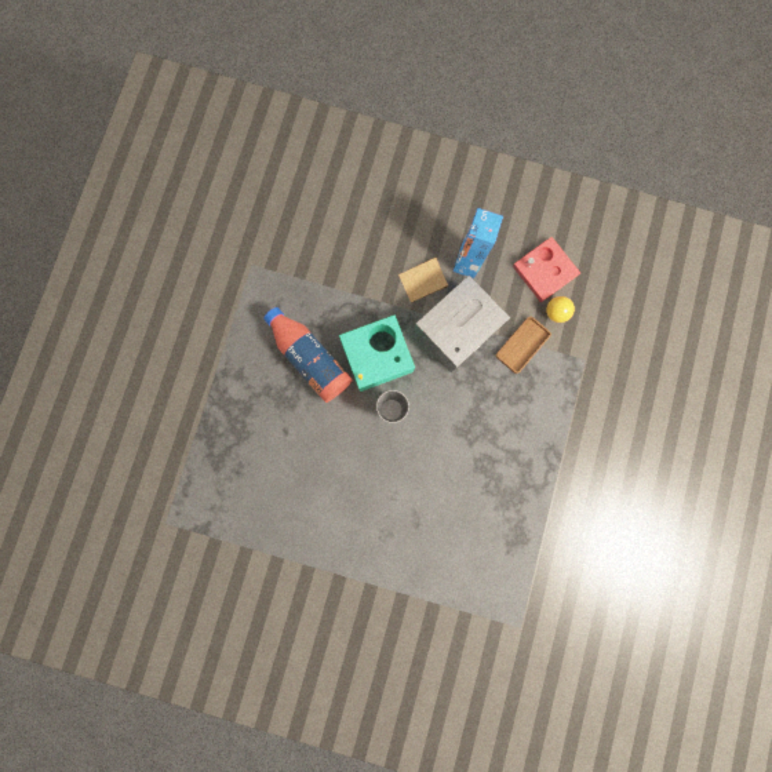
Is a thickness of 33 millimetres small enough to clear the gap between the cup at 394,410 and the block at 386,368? no
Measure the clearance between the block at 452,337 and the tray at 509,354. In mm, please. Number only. 24
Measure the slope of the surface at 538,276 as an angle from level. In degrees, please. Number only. 0
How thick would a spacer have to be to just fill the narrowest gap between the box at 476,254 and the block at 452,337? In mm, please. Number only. 22
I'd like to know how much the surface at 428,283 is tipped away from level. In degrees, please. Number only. 10
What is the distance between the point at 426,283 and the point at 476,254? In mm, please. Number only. 111
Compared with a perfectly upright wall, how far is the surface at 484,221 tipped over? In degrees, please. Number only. 90
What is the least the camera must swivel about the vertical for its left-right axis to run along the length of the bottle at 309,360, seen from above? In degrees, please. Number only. 49
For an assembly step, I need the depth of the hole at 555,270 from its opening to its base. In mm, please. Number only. 7
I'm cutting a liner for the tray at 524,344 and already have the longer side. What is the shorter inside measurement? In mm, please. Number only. 44
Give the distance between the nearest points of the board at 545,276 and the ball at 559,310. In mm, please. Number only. 9
